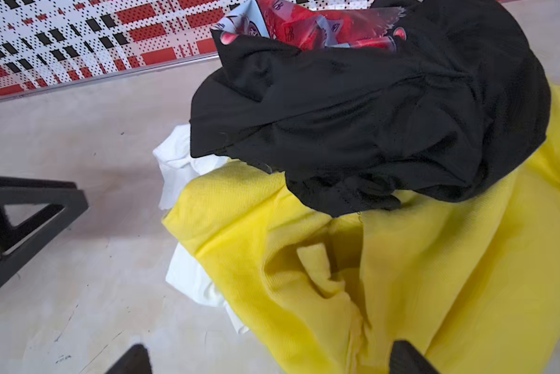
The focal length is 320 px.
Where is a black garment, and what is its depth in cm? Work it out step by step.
Position in the image: (379, 112)
Edge pixels: (190, 124), (547, 81)
Span in the image = sqrt((547 - 190)^2 + (124 - 81)^2) = 360 px
Physical span ≈ 23.2 cm
Depth = focal length * physical span / span in the image = 320 * 23.2 / 360 = 20.6 cm
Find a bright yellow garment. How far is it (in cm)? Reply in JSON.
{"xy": [452, 298], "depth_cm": 19.1}
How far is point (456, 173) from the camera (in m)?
0.18
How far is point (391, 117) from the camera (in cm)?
18.9
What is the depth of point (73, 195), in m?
0.24
